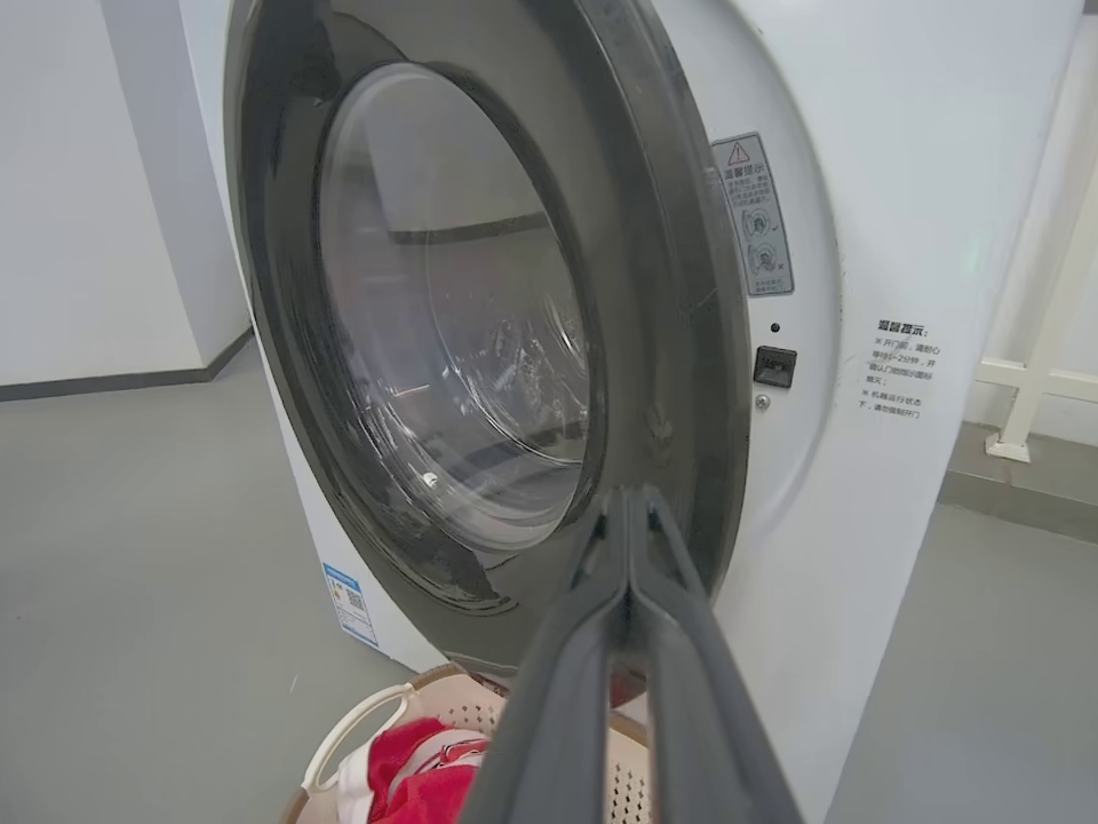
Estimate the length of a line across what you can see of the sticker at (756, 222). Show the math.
True size ≈ 8.3 cm
Edges: (736, 137), (774, 293)
Apparent size = √((774 − 736)² + (293 − 137)²) = 161 px
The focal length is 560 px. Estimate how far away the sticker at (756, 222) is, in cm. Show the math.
Distance = focal length × true size ÷ apparent size = 560 × 8.3 ÷ 161 = 28.9 cm
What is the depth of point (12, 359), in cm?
157.6
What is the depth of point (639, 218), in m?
0.204
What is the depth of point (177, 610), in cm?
82.4
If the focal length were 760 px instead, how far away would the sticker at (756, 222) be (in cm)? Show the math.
Distance = focal length × true size ÷ apparent size = 760 × 8.3 ÷ 161 = 39.2 cm
